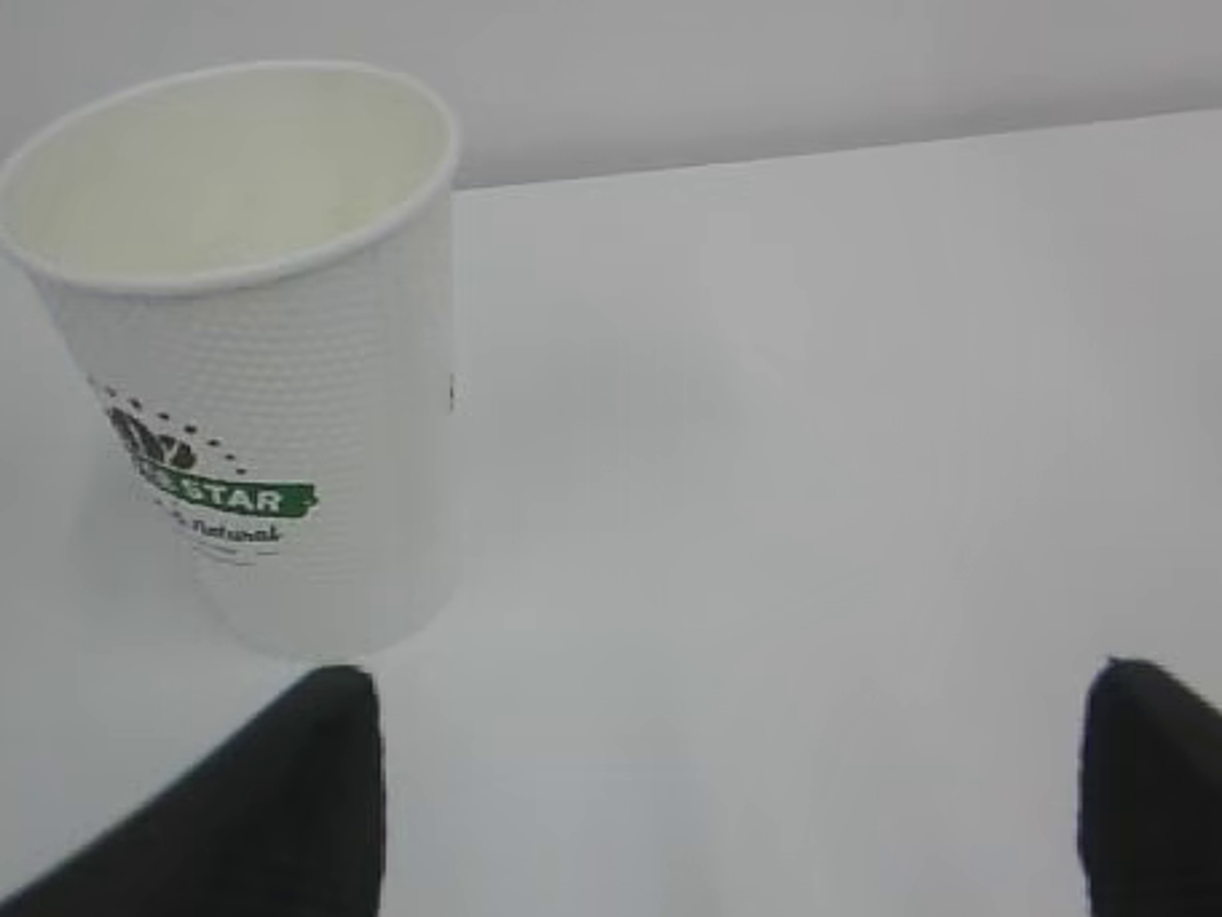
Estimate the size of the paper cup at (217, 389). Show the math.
True size ~ 11.5 cm
Edge pixels: (213, 594), (224, 68)
Size in pixels = sqrt((224 - 213)**2 + (594 - 68)**2) = 526 px
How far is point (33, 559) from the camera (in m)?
0.33
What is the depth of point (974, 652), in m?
0.30
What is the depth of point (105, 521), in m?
0.34
